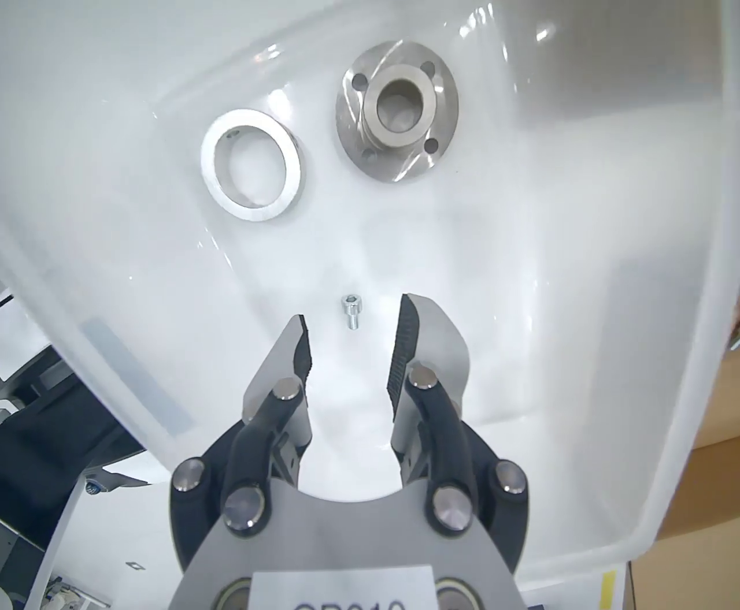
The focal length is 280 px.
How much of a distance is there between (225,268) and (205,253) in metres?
0.015

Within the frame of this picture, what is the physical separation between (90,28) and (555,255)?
28.0cm

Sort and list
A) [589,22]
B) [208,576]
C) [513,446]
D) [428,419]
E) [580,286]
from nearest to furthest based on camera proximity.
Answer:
1. [208,576]
2. [428,419]
3. [589,22]
4. [580,286]
5. [513,446]

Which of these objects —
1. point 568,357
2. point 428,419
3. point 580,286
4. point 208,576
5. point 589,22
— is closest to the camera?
point 208,576

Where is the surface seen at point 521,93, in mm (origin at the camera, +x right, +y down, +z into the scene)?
(78, -102, 127)

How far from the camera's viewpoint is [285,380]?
91 mm

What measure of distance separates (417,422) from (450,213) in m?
0.119

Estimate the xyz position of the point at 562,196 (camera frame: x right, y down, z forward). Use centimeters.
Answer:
(11.2, -5.9, 14.9)

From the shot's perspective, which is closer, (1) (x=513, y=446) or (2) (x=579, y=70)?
(2) (x=579, y=70)

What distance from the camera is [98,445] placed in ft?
1.764

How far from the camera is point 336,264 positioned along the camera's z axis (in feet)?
0.566

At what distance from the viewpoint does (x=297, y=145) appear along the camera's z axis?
14.4 cm

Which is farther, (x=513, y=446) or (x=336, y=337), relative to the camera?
(x=513, y=446)

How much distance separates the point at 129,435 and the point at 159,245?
0.623 meters

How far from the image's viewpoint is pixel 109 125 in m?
0.142

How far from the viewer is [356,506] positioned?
0.194 feet

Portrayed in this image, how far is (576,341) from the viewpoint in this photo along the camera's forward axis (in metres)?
0.189

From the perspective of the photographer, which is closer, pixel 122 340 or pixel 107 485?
pixel 122 340

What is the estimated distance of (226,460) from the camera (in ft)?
0.241

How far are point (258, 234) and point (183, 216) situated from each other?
0.045 metres

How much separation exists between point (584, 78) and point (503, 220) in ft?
0.253

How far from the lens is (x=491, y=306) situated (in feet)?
0.592

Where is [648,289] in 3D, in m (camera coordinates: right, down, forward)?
(0.187, -0.009, 0.169)
